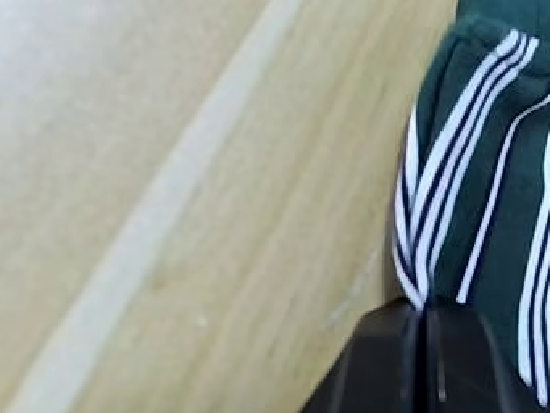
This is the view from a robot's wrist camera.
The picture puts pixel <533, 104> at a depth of 11.7 cm.
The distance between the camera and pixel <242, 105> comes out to 9.9 cm.
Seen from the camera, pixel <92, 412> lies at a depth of 7.6 cm.
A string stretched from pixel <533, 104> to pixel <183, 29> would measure 8.2 cm.
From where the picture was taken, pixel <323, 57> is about 10.9 cm away.
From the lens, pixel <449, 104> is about 10.9 cm away.
